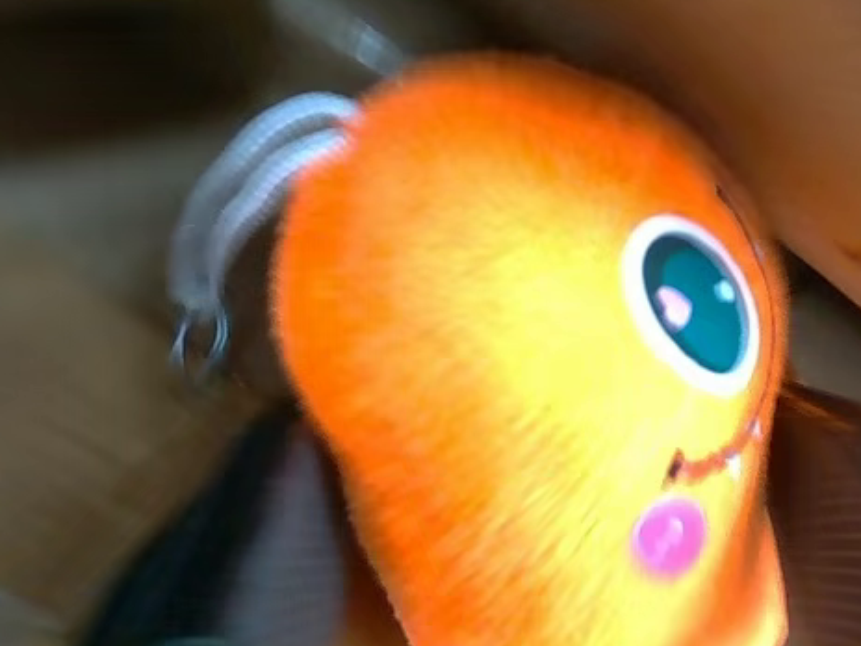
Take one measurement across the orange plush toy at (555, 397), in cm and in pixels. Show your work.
True span ≈ 5.9 cm
Opposite edges: (349, 501), (786, 283)
Span in the image = √((786 - 349)² + (501 - 283)²) = 488 px
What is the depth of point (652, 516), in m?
0.080
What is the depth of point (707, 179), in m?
0.091
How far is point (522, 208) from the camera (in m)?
0.081
